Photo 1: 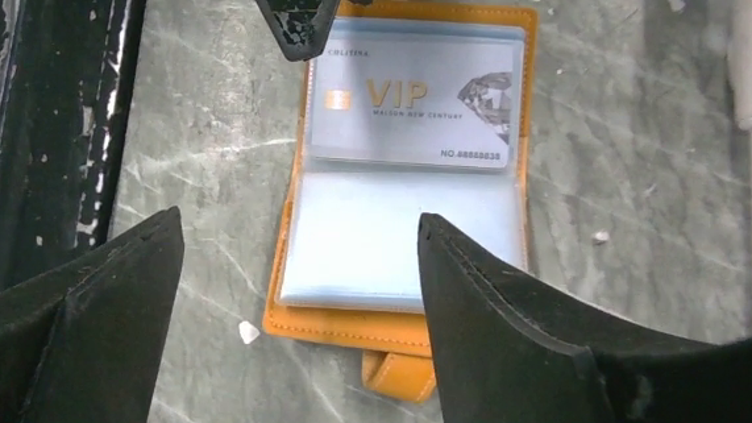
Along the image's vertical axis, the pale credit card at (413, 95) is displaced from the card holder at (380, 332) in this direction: up.
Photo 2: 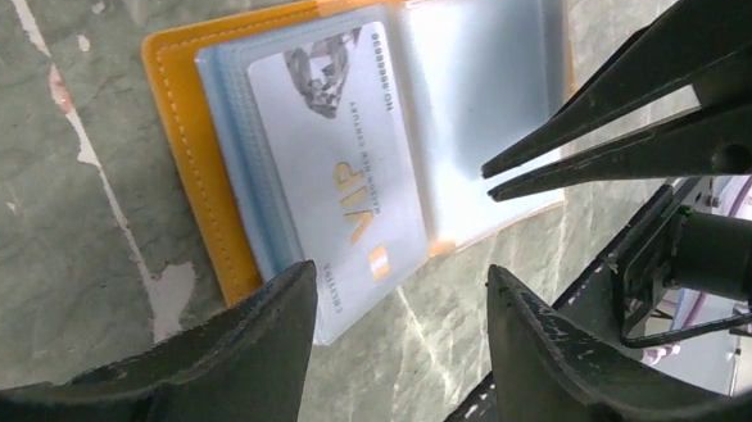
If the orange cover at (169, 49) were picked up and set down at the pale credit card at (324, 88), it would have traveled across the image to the right.
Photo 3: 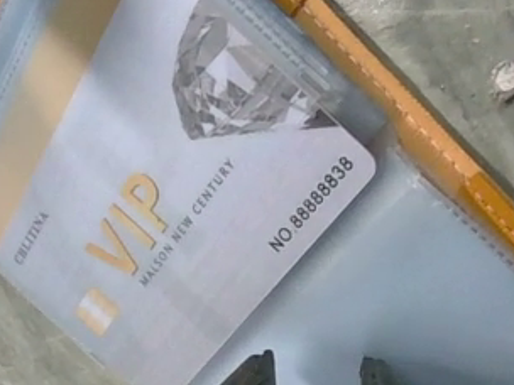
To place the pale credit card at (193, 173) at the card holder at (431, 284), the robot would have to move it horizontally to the right in the image.
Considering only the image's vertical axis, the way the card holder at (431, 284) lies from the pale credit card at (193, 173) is down.
